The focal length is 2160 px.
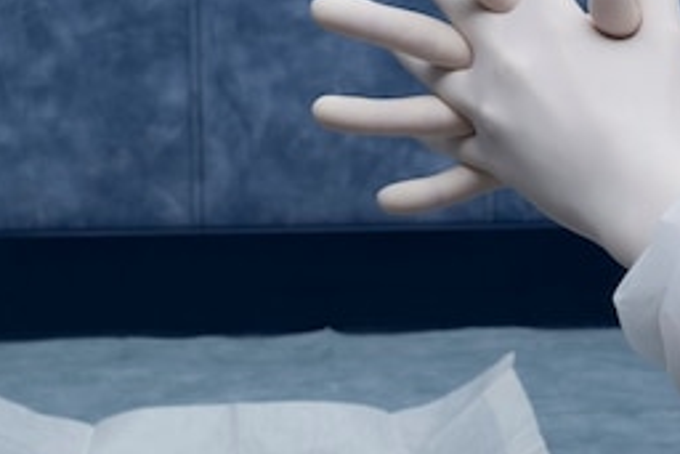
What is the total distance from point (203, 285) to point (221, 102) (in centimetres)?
17

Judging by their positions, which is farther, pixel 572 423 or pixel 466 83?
pixel 572 423

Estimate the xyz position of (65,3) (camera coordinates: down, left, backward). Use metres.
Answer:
(-0.20, 0.24, -1.92)

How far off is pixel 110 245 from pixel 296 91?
0.22 m

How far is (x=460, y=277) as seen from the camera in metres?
1.94

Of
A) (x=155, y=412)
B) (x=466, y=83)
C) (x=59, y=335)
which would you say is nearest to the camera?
(x=466, y=83)

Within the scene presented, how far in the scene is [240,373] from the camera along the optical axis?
5.99ft

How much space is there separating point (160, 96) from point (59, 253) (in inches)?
6.5

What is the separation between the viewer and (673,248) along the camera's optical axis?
36.6 inches

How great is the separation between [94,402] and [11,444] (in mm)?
268

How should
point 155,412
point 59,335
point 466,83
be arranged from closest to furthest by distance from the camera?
point 466,83
point 155,412
point 59,335

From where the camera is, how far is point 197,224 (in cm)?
198

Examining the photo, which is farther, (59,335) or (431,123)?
(59,335)

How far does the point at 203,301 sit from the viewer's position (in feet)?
6.34

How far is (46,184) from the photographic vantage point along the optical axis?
6.41ft

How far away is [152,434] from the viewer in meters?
1.55

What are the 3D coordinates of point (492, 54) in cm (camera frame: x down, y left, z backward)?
(-9, -8, -109)

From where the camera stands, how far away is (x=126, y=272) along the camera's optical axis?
1.93 m

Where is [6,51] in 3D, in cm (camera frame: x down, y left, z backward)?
(-15, 29, -193)

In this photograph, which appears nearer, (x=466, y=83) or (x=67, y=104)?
(x=466, y=83)

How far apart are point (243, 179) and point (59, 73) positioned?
187 mm

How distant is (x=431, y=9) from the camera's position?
1946 mm

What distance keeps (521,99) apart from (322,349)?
85cm
